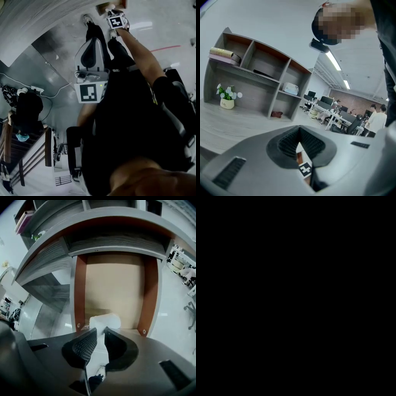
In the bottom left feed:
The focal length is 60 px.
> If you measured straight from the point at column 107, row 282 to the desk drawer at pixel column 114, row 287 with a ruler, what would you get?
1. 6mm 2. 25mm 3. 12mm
2.
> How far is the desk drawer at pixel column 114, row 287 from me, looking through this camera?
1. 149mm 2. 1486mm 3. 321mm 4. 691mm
1.
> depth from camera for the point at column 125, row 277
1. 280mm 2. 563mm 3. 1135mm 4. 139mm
4.
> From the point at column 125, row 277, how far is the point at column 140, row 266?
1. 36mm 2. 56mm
2.
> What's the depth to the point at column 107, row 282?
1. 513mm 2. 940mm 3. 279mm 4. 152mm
4.
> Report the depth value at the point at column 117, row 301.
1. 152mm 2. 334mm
1.
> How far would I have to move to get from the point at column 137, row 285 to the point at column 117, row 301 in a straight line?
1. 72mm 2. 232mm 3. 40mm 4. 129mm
1.
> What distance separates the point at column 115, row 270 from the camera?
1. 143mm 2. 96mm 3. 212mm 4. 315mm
1.
